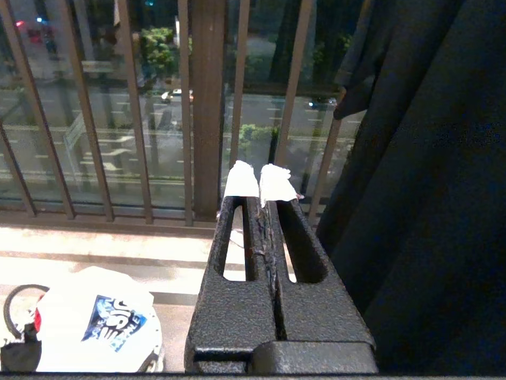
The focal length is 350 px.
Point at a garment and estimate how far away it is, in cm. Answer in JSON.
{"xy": [97, 315], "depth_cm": 81.2}
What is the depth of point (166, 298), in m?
1.252
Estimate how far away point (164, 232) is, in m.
1.142
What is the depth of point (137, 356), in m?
0.779
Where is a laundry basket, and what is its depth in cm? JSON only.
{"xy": [73, 323], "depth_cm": 79.2}
